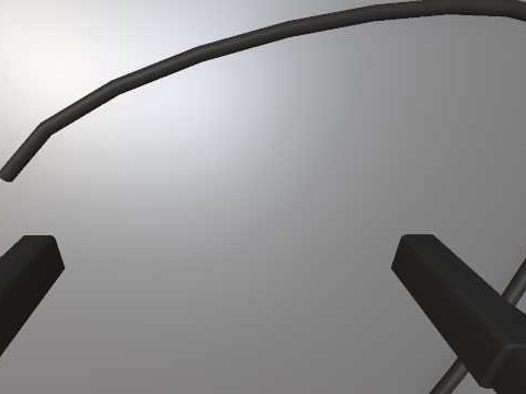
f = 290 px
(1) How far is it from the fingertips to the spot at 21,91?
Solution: 9.4 cm
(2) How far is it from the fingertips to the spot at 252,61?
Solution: 7.0 cm
